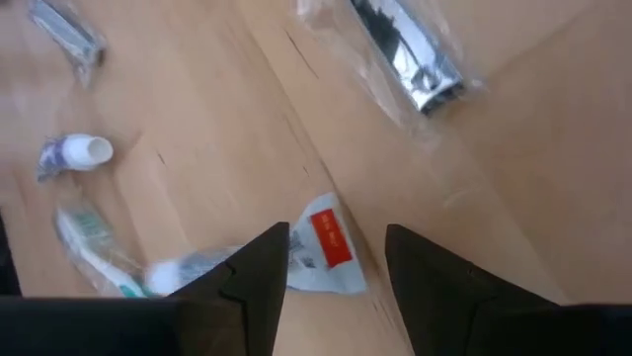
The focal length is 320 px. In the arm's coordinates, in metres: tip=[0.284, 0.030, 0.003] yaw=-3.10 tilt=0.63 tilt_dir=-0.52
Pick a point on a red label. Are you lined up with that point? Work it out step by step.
Red label: pixel (329, 246)
Where the gripper would land if it went straight down: (360, 228)
Error right in the picture ~ -0.011 m
Error up in the picture ~ -0.009 m
Picture right, in the arm's axes = (cos(yaw), sin(yaw)) = (cos(-3.10), sin(-3.10)) = (-0.999, -0.042)
Picture up, in the arm's axes = (-sin(yaw), cos(yaw)) = (0.042, -0.999)
Move = error right * picture right + error up * picture up = -0.011 * (-0.999, -0.042) + (-0.009) * (0.042, -0.999) = (0.011, 0.009) m
Target = tip + move = (0.284, 0.030) + (0.011, 0.009) = (0.295, 0.039) m
Distance to move = sqrt(0.011**2 + 0.009**2) = 0.014 m
Lined up (within 0.02 m)? 0.014 < 0.02, so yes
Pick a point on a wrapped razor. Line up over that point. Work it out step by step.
Wrapped razor: pixel (405, 54)
Where the gripper would land if it went straight down: (360, 228)
Error right in the picture ~ 0.019 m
Error up in the picture ~ 0.056 m
Picture right, in the arm's axes = (cos(yaw), sin(yaw)) = (cos(-3.10), sin(-3.10)) = (-0.999, -0.042)
Picture up, in the arm's axes = (-sin(yaw), cos(yaw)) = (0.042, -0.999)
Move = error right * picture right + error up * picture up = 0.019 * (-0.999, -0.042) + 0.056 * (0.042, -0.999) = (-0.017, -0.057) m
Target = tip + move = (0.284, 0.030) + (-0.017, -0.057) = (0.267, -0.027) m
Distance to move = sqrt((-0.017)**2 + (-0.057)**2) = 0.059 m
Already lined up (within 0.02 m)? 0.059 >= 0.02, so no
